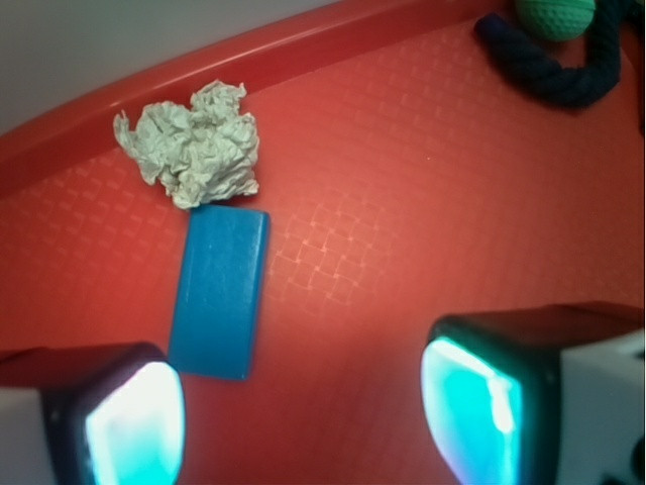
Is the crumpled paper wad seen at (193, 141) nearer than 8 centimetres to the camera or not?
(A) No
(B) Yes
(A) No
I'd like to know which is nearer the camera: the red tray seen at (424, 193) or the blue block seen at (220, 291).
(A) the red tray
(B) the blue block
(B) the blue block
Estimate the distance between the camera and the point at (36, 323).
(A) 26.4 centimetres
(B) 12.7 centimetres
(B) 12.7 centimetres
